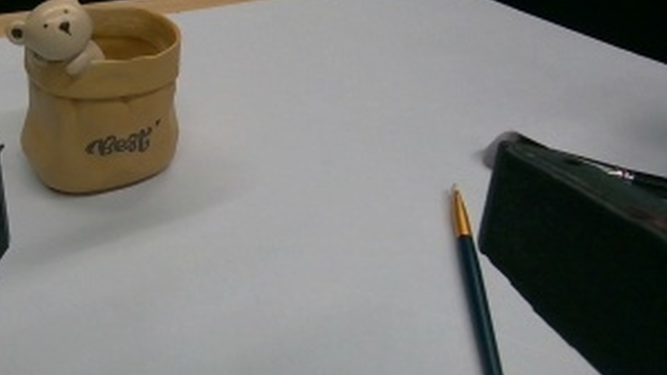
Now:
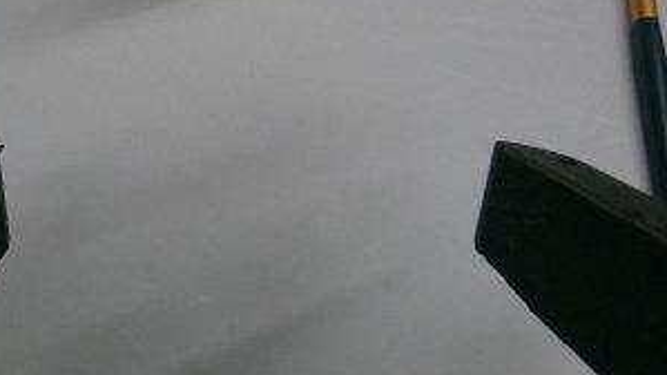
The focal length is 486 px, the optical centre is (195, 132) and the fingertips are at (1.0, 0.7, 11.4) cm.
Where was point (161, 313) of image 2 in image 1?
out of view
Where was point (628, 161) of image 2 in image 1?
[467, 356]
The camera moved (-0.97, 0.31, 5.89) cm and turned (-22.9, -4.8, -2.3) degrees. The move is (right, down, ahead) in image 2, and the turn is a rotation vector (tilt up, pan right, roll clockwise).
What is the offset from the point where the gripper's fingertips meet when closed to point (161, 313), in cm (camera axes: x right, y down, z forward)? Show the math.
Match in image 1: out of view, so can't triangulate
Depth ≈ 11.9 cm
Right of the camera = (x - centre x) * depth / focal length = (161 - 195) * 11.9 / 486 = -0.8 cm
Down from the camera = (y - centre y) * depth / focal length = (313 - 132) * 11.9 / 486 = 4.4 cm
From the fingertips = (right, down, depth) - fingertips = (-0.8, 4.4, 11.9) - (1.0, 0.7, 11.4) = (-1.8, 3.7, 0.5) cm
Is that point where the fingertips would close? no
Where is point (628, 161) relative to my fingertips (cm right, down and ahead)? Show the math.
Match in image 1: (467, 356)
Lens distortion: small
Without the rotation = (467, 356) rotated by (22.9, 4.8, 2.3) degrees = (488, 163)
Shift in x = 488 - 628 = -140 px
Pixels from centre = 488 - 195 = 293 px
Depth = (focal length * move right - pixels from centre * move ahead) / shift = (486 * (-0.97) - 293 * 5.89) / (-140) = (-471.42 - 1725.77) / (-140) = -2197.19 / (-140) = 15.7 cm
Right of the camera ≈ 14.2 cm
Down from the camera ≈ 1.0 cm
From the fingertips = (right, down, depth) - fingertips = (14.2, 1.0, 15.7) - (1.0, 0.7, 11.4) = (13.2, 0.3, 4.3) cm
Is that point where the fingertips would close? no
